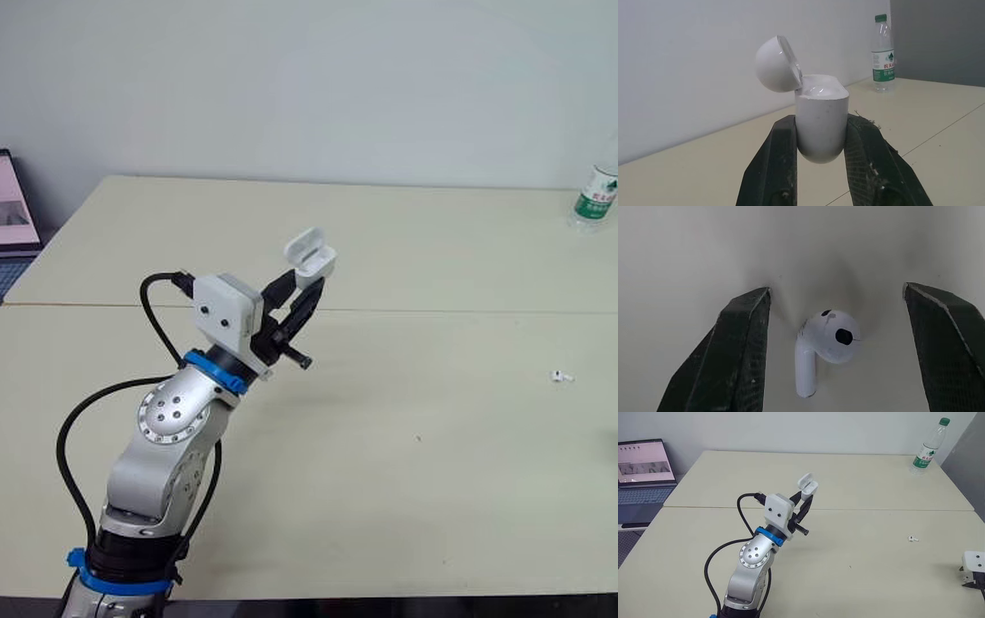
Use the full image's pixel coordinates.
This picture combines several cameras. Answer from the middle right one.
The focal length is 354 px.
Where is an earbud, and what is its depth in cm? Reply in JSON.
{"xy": [825, 347], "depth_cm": 9.5}
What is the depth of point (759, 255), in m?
0.10
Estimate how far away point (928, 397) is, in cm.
8.9
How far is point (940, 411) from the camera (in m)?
0.08
